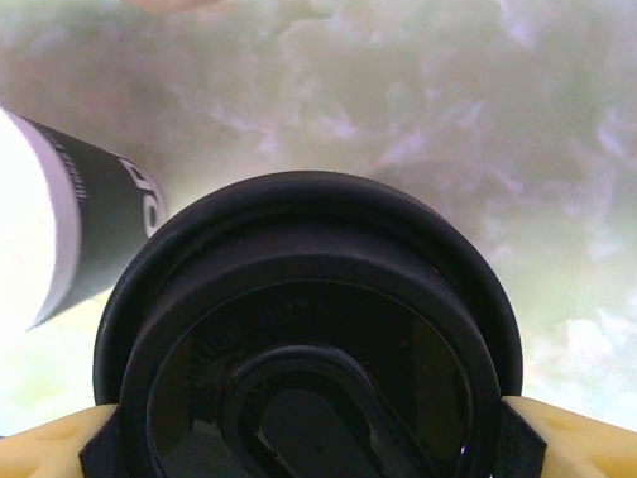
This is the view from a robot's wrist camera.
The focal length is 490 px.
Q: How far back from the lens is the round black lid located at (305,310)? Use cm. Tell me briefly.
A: 8.4cm or so.
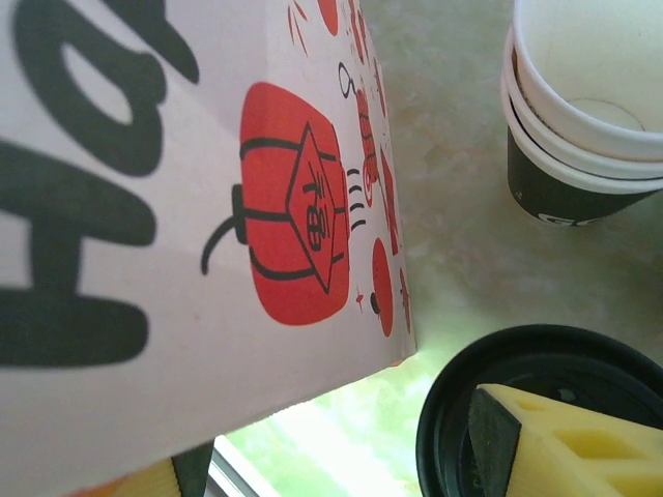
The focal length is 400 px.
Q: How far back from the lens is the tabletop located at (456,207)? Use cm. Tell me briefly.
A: 26.3cm or so.
